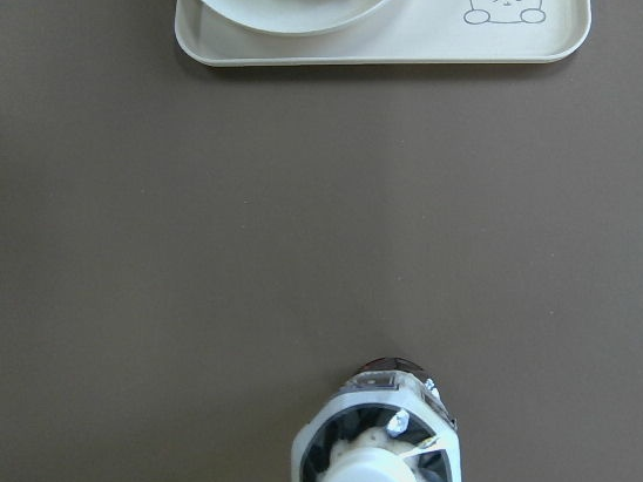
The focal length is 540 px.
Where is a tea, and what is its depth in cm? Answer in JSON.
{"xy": [372, 469], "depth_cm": 15.5}
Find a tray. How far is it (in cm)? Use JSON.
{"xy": [387, 46], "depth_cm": 40.5}
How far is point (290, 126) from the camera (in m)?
0.401
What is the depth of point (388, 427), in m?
0.186
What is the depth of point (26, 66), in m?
0.425
